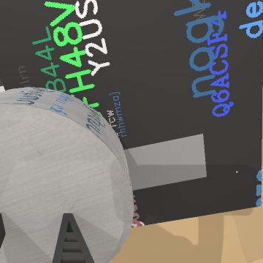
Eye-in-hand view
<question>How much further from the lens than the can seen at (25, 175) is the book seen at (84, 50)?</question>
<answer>Approx. 0.8 inches</answer>
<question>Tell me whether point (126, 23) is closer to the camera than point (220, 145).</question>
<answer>Yes</answer>
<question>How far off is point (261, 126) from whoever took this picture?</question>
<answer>Approx. 4.7 inches</answer>
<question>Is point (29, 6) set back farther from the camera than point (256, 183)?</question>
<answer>No</answer>
